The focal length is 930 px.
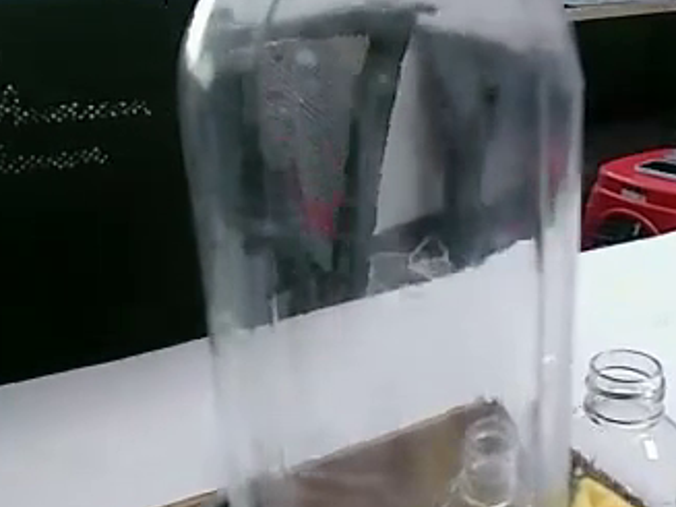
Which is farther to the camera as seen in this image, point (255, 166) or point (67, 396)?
point (67, 396)

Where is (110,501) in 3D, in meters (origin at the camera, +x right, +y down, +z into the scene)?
(-0.093, 0.102, 0.380)

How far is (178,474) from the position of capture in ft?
1.282

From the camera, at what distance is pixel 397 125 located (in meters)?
0.100

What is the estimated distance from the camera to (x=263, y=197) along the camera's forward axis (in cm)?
10.6

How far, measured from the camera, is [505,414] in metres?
0.110

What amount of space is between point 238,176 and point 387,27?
0.023 m

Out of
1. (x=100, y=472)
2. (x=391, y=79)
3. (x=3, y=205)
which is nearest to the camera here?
(x=391, y=79)

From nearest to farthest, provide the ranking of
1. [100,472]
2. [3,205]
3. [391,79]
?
1. [391,79]
2. [100,472]
3. [3,205]

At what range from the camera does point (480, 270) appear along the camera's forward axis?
106mm

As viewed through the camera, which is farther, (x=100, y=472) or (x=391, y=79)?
(x=100, y=472)

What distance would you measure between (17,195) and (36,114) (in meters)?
0.053

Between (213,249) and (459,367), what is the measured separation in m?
0.032

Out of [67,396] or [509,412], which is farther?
[67,396]

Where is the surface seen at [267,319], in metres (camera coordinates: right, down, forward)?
(-0.008, 0.008, 0.110)

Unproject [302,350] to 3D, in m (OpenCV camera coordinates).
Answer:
(-0.004, 0.011, 0.109)

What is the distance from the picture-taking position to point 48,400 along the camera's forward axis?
45.9cm

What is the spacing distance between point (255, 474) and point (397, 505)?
0.060 feet

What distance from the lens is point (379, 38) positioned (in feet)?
0.321

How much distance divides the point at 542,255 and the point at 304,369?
0.102 feet

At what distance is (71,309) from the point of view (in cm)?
62.0

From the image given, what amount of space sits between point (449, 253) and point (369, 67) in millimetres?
22

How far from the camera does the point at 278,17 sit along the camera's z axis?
10.1cm
